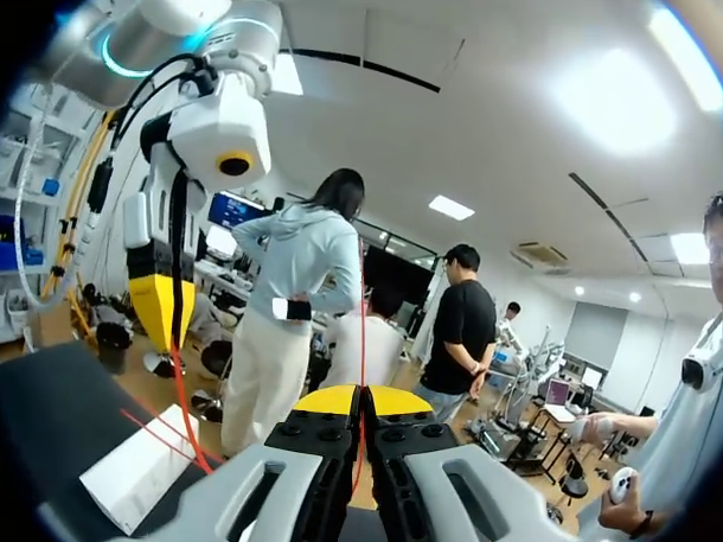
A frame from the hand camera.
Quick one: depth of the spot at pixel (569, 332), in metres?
4.028 metres
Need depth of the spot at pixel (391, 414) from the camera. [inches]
2.9 inches
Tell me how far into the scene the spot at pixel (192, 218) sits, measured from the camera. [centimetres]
16.0 centimetres
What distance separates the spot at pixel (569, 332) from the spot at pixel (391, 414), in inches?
245.7 inches
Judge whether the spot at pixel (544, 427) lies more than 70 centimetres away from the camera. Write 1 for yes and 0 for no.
1
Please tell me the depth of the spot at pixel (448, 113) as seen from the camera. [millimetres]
1601 millimetres
